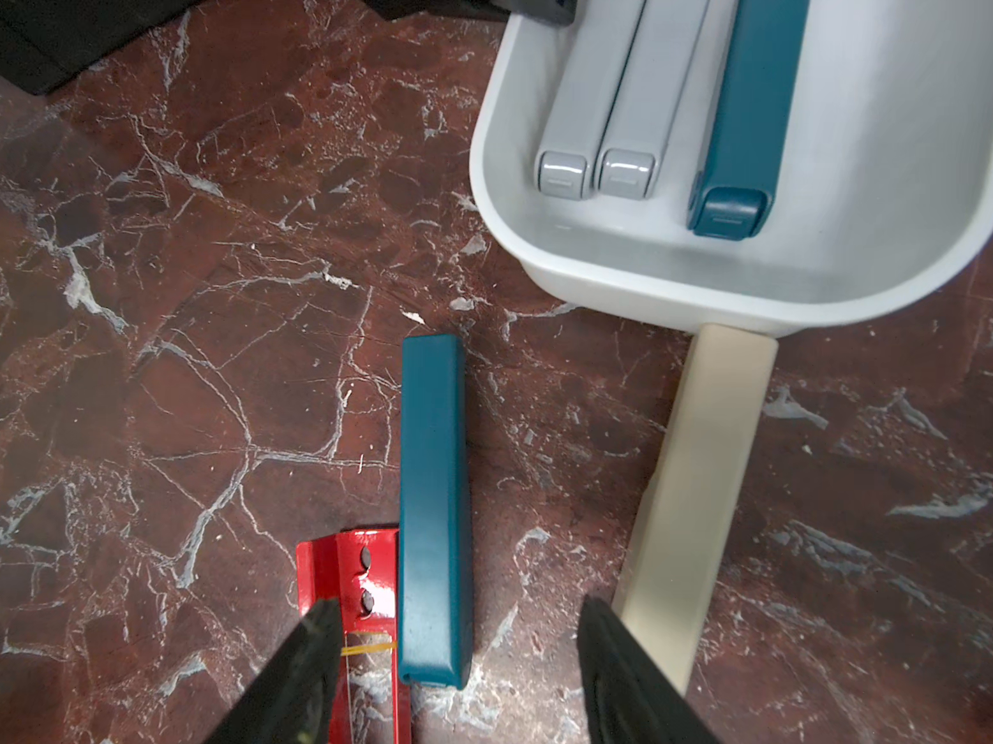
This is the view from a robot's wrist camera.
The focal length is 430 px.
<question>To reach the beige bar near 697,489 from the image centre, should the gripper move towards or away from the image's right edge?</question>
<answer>towards</answer>
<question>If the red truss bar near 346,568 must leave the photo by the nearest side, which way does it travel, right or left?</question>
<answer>left</answer>
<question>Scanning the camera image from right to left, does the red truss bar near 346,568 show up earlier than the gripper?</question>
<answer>no</answer>
